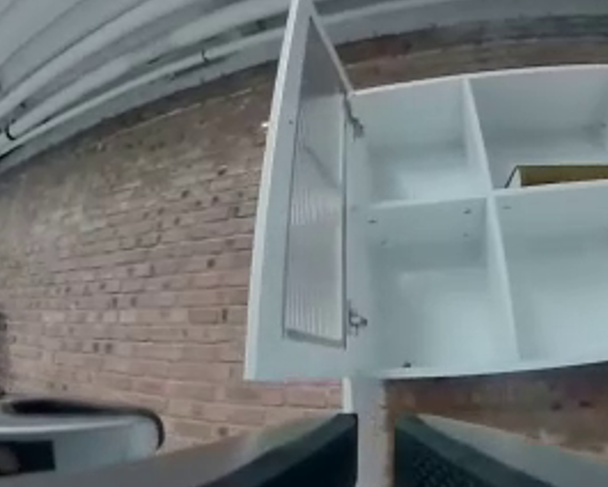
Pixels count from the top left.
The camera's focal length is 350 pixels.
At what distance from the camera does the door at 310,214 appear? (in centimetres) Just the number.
50.2
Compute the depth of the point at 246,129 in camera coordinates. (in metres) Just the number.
1.371
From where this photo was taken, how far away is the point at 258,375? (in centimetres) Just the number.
33.1
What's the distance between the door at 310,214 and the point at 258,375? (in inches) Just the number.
9.7
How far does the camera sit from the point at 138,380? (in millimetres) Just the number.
1148
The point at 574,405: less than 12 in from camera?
no
